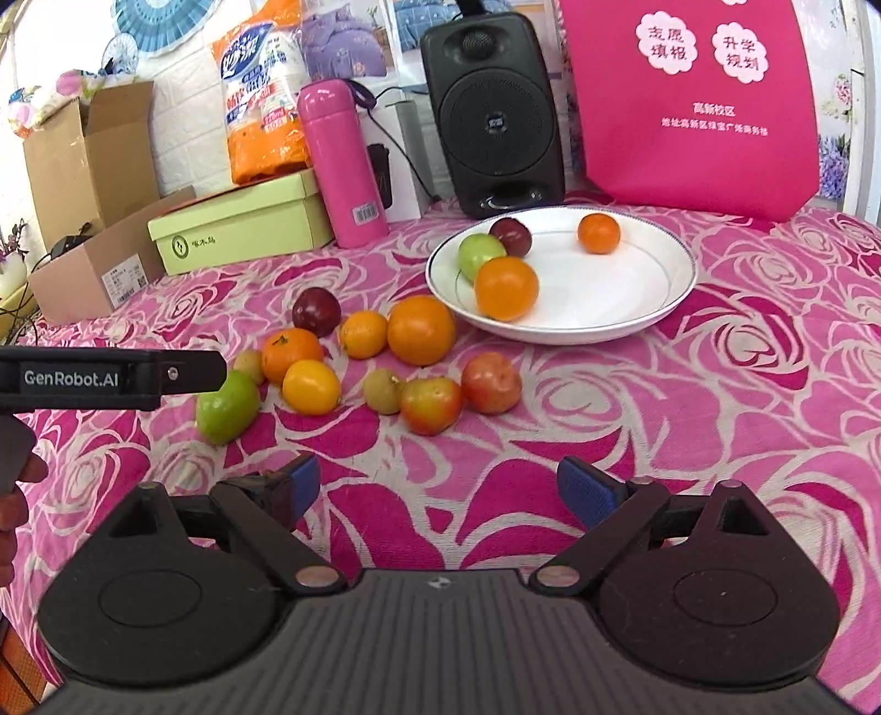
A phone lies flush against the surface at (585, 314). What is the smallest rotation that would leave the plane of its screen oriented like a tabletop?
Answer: 1 degree
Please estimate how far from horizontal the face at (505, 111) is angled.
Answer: 85 degrees
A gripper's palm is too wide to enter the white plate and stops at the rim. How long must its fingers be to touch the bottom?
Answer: 2.5 cm
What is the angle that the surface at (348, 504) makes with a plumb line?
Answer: 90 degrees
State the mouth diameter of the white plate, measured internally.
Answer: 19.3 cm
